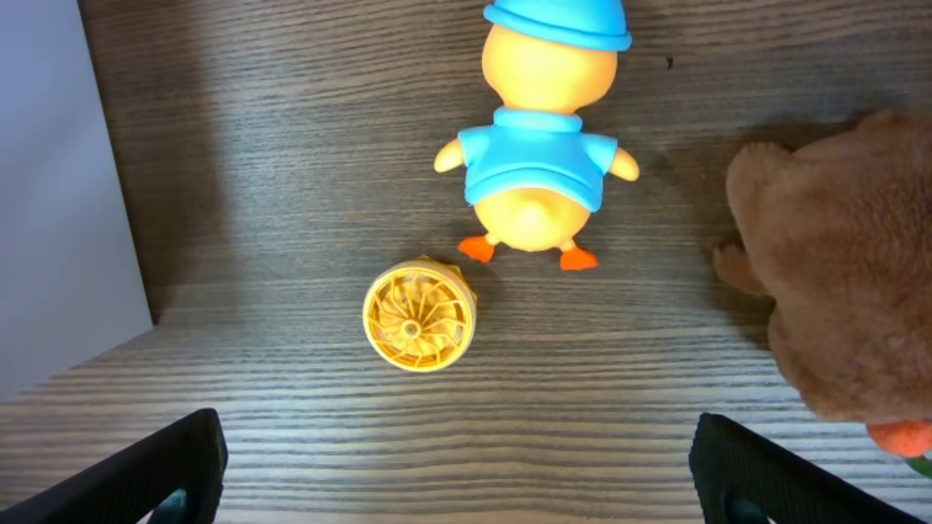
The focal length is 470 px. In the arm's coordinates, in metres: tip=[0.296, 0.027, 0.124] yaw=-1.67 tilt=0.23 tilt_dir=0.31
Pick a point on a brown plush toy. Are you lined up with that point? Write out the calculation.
Brown plush toy: pixel (830, 201)
Where the gripper would land: (489, 271)
Error right in the picture ≈ 0.108 m
Error up in the picture ≈ 0.041 m
Picture right, in the arm's axes = (cos(yaw), sin(yaw)) = (cos(-1.67), sin(-1.67)) = (-0.099, -0.995)
Picture up, in the arm's axes = (-sin(yaw), cos(yaw)) = (0.995, -0.099)
Move = error right · picture right + error up · picture up = 0.108 · (-0.099, -0.995) + 0.041 · (0.995, -0.099) = (0.030, -0.112) m
Goal = tip + move = (0.296, 0.027) + (0.030, -0.112) = (0.326, -0.085) m
Length of the move = √(0.030² + (-0.112)²) = 0.116 m
Lined up (within 0.02 m)? 0.116 ≥ 0.02, so no
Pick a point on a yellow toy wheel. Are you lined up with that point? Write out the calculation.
Yellow toy wheel: pixel (418, 310)
Where the gripper would land: (489, 271)
Error right in the picture ≈ -0.031 m
Error up in the picture ≈ -0.013 m
Picture right, in the arm's axes = (cos(yaw), sin(yaw)) = (cos(-1.67), sin(-1.67)) = (-0.099, -0.995)
Picture up, in the arm's axes = (-sin(yaw), cos(yaw)) = (0.995, -0.099)
Move = error right · picture right + error up · picture up = -0.031 · (-0.099, -0.995) + (-0.013) · (0.995, -0.099) = (-0.010, 0.032) m
Goal = tip + move = (0.296, 0.027) + (-0.010, 0.032) = (0.286, 0.059) m
Length of the move = √((-0.010)² + 0.032²) = 0.034 m
Lined up (within 0.02 m)? 0.034 ≥ 0.02, so no
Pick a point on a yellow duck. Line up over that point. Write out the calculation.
Yellow duck: pixel (539, 165)
Where the gripper would land: (489, 271)
Error right in the picture ≈ 0.019 m
Error up in the picture ≈ 0.051 m
Picture right, in the arm's axes = (cos(yaw), sin(yaw)) = (cos(-1.67), sin(-1.67)) = (-0.099, -0.995)
Picture up, in the arm's axes = (-sin(yaw), cos(yaw)) = (0.995, -0.099)
Move = error right · picture right + error up · picture up = 0.019 · (-0.099, -0.995) + 0.051 · (0.995, -0.099) = (0.049, -0.024) m
Goal = tip + move = (0.296, 0.027) + (0.049, -0.024) = (0.345, 0.003) m
Length of the move = √(0.049² + (-0.024)²) = 0.055 m
Lined up before moving (within 0.02 m)? 0.055 ≥ 0.02, so no
